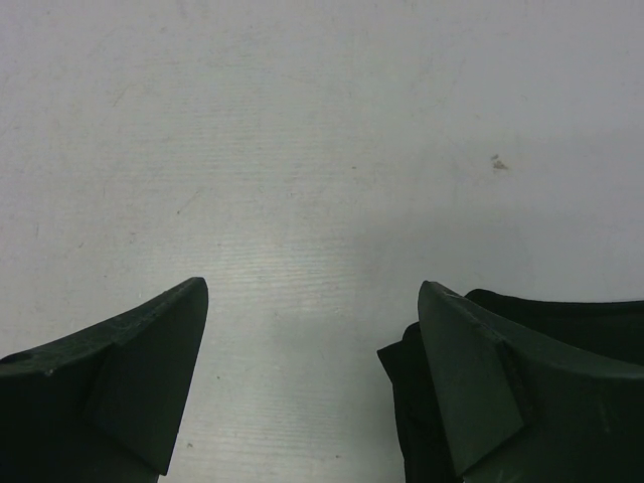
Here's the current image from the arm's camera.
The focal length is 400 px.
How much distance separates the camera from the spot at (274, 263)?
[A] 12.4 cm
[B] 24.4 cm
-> [B] 24.4 cm
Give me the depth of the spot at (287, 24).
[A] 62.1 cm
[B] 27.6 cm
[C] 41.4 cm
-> [B] 27.6 cm
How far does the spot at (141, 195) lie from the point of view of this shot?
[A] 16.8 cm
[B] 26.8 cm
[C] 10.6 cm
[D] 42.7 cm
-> [B] 26.8 cm
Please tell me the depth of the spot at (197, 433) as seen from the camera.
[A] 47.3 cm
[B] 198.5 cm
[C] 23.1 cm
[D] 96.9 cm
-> [C] 23.1 cm
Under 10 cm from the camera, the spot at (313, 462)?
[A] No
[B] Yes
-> [A] No
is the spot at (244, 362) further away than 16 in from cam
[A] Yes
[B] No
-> [B] No
